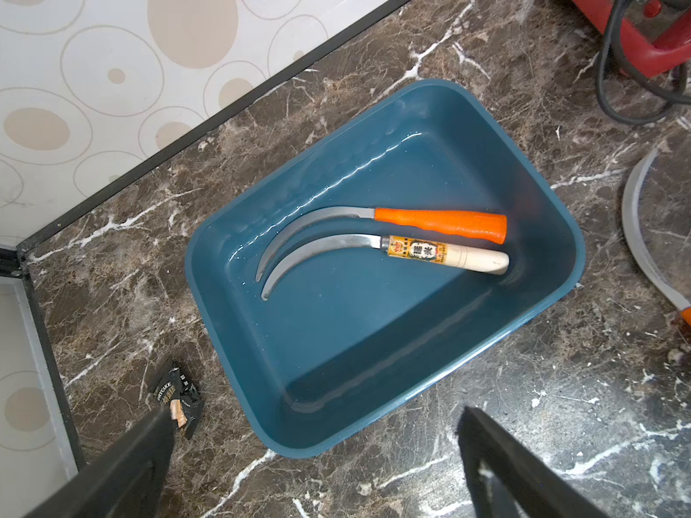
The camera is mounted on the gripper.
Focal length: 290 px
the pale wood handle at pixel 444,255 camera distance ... 332 millimetres.
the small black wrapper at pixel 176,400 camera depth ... 319 millimetres.
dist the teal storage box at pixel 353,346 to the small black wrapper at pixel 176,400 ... 214 millimetres.
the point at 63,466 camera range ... 364 millimetres.
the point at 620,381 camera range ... 331 millimetres.
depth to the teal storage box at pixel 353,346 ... 339 millimetres.
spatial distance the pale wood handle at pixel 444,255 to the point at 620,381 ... 214 millimetres.
